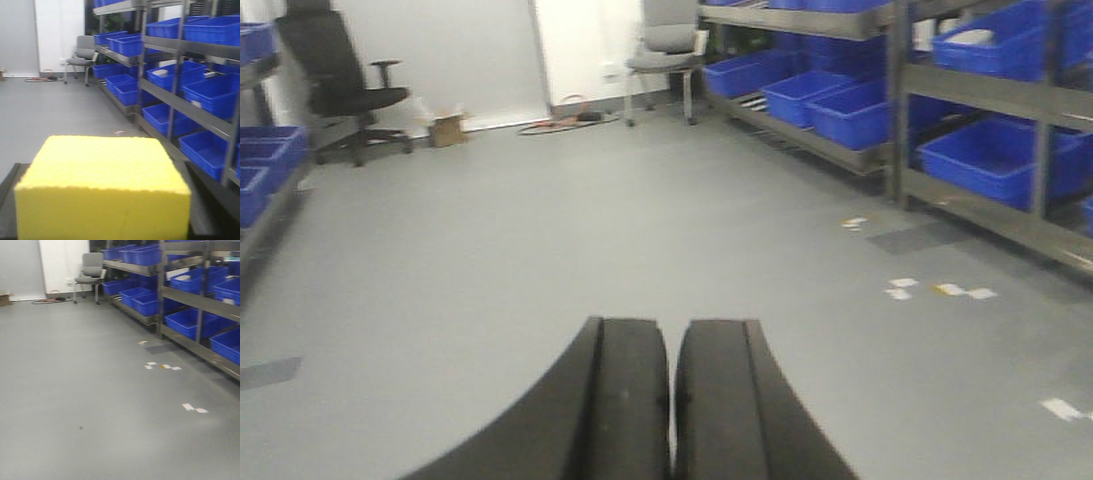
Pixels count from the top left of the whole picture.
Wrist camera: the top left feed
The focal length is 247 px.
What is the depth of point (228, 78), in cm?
177.3
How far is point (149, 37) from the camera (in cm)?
223.1
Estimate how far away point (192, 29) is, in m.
1.63
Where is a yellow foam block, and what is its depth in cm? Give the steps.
Position in the image: (102, 185)
Edges: (15, 187), (188, 187)
Size in the image = 188 - 15 = 173 px
Actual size ≈ 4.9 cm
Depth = focal length * actual size / size in the image = 247 * 4.9 / 173 = 7.0 cm
